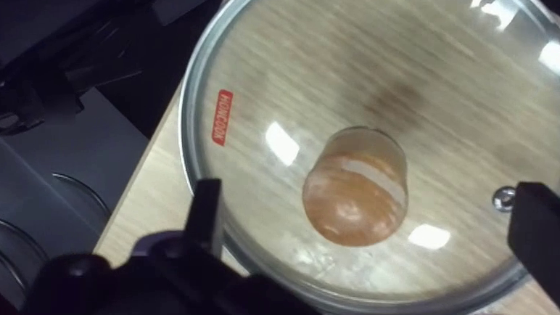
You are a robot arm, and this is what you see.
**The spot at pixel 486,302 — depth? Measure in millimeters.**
Roughly 251 mm from the viewpoint.

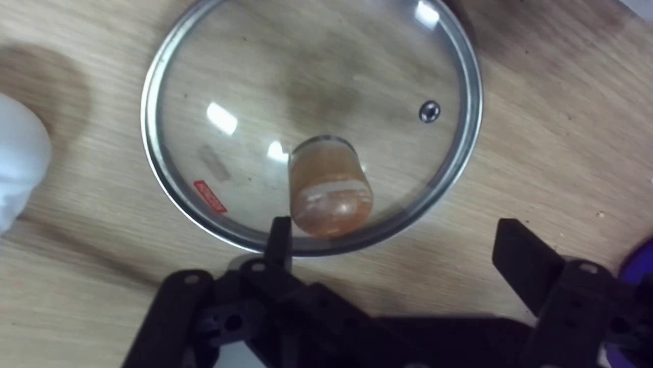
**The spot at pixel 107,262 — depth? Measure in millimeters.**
Roughly 252 mm from the viewpoint.

